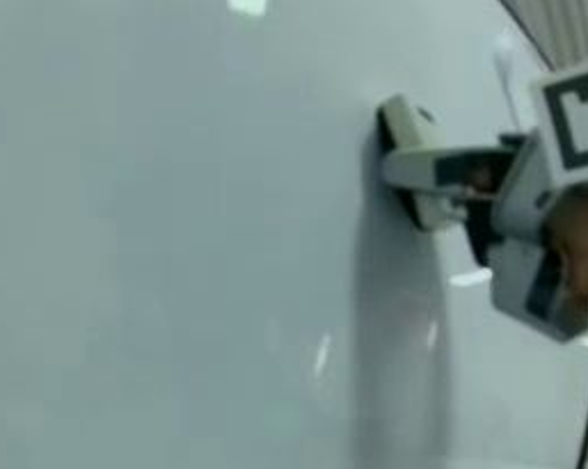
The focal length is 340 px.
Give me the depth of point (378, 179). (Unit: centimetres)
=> 30.2 cm.
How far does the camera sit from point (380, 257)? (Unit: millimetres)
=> 286 mm.
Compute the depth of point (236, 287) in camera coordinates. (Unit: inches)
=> 8.8 in.
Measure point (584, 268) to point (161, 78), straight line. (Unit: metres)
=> 0.290 m.
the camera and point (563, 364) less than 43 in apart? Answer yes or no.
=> Yes.
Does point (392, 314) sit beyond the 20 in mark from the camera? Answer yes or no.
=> No.
